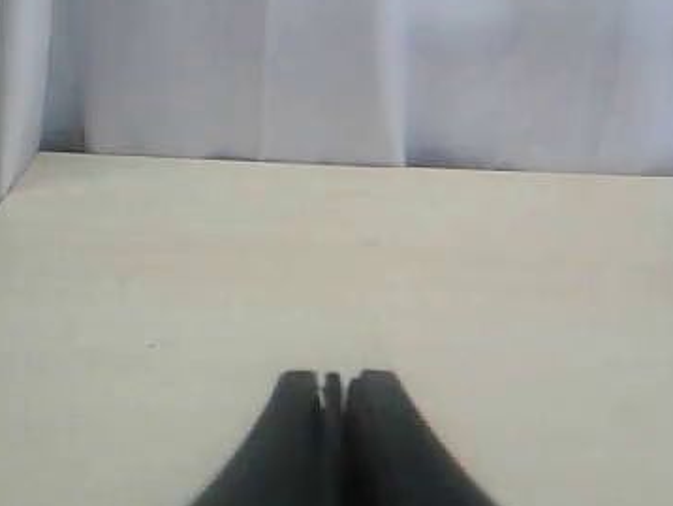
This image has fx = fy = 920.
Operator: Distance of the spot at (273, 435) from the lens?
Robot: 3.9 in
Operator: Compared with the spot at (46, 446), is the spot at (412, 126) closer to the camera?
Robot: no
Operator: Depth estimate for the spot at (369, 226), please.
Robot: 24.1 in
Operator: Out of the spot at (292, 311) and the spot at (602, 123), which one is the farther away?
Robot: the spot at (602, 123)
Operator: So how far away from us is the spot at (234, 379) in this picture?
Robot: 18.4 in
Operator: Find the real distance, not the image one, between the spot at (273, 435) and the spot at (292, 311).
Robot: 16.8 in
